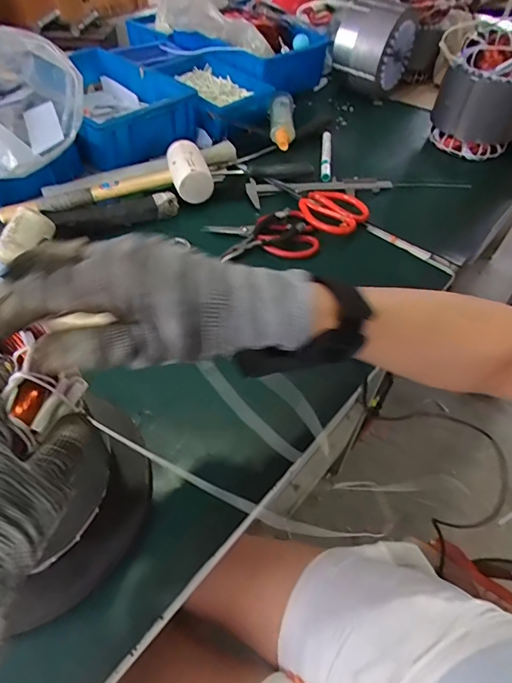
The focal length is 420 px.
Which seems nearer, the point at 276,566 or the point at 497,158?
the point at 276,566

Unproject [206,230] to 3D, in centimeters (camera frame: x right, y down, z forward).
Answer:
(-6.9, -15.4, 58.5)

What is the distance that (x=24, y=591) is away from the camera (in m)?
0.301

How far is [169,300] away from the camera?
20.9 cm

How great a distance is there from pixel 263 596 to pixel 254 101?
75.3 centimetres

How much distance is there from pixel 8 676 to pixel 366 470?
3.143 feet

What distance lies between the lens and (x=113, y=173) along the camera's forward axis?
0.628 meters

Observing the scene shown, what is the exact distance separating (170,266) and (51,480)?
115 mm

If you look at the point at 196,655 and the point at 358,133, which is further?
the point at 358,133

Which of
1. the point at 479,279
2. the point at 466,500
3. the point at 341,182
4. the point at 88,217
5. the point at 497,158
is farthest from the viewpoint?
the point at 479,279

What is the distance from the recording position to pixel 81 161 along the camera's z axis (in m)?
0.659

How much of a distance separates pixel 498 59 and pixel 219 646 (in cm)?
91.7

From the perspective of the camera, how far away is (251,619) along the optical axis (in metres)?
0.485

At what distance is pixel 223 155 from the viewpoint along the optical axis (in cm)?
67.8

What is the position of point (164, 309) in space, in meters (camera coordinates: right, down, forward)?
(-0.045, -0.016, 0.209)

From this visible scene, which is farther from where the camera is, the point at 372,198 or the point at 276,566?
the point at 372,198

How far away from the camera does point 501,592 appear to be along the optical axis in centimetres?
54.0

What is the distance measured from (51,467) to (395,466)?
1063 mm

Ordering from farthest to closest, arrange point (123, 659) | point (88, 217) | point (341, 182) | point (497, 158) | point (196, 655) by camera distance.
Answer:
point (497, 158) > point (341, 182) > point (88, 217) > point (196, 655) > point (123, 659)

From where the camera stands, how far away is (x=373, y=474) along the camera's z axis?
1.101 m

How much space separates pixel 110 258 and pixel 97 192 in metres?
0.445

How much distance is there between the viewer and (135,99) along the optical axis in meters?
0.743

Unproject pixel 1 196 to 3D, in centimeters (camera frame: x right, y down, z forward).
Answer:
(-35.3, -20.2, 58.7)
